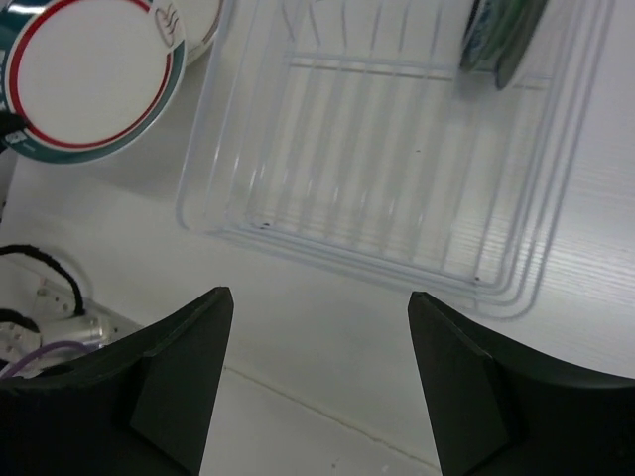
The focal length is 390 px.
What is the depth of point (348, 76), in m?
0.43
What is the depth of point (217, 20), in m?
0.49
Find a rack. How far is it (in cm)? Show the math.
Position in the image: (347, 153)
Edges: (208, 70), (571, 164)
Size in the image = √((571 - 208)² + (164 - 70)²) = 375 px
Physical size ≈ 42.2 cm
Depth = focal length · physical size / size in the image = 390 · 42.2 / 375 = 43.9 cm
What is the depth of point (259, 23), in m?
0.47
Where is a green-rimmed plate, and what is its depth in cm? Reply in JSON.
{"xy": [93, 68], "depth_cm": 35.3}
